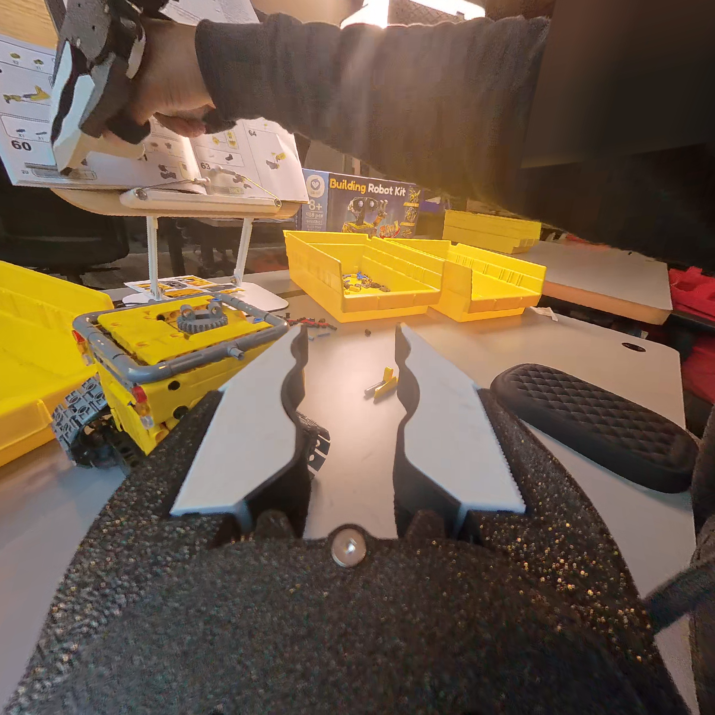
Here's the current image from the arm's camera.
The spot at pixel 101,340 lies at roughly 15.5 cm from the camera.
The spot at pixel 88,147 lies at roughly 27.5 cm from the camera.
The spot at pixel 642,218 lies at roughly 19.2 cm from the camera.
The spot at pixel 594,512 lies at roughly 6.2 cm from the camera.
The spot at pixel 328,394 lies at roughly 32.6 cm from the camera.
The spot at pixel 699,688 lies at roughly 14.7 cm from the camera.
